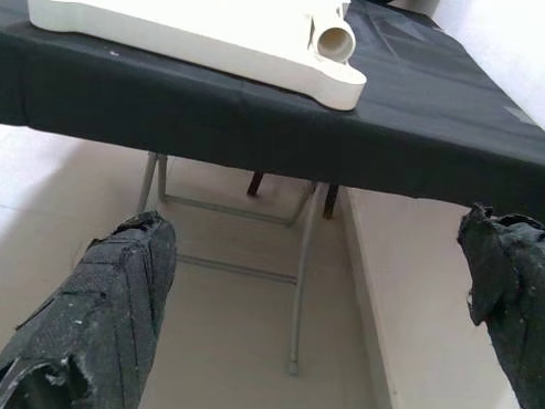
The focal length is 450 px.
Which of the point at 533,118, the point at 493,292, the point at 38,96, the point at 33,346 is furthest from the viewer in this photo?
the point at 533,118

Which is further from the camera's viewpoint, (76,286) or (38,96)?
(38,96)

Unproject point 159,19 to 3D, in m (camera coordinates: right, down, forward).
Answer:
(-0.131, -0.214, 0.513)

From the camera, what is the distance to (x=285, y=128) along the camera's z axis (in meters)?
0.506

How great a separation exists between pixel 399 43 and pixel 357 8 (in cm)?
23.9

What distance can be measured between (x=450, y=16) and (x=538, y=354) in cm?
115.8

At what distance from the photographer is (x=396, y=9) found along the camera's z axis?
3.778 feet

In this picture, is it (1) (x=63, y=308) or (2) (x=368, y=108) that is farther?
(2) (x=368, y=108)

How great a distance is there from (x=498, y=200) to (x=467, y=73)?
1.165ft

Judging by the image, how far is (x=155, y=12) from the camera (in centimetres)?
53.8

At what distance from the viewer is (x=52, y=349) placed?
62mm

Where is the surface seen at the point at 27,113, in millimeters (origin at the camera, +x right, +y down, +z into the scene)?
(-282, -105, 518)

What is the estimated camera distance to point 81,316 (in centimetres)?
6.7

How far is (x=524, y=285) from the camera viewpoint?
0.080 metres

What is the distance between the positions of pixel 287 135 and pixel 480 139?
240 millimetres

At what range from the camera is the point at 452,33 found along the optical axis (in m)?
1.028

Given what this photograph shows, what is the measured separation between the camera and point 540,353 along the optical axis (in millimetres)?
75

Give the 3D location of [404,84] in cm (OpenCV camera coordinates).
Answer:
(19.6, -17.8, 65.7)

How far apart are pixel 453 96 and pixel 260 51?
1.080ft

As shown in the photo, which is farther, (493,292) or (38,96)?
(38,96)

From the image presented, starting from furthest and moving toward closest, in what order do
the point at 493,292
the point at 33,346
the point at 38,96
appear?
the point at 38,96
the point at 493,292
the point at 33,346

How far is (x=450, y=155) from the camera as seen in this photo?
51.5 cm
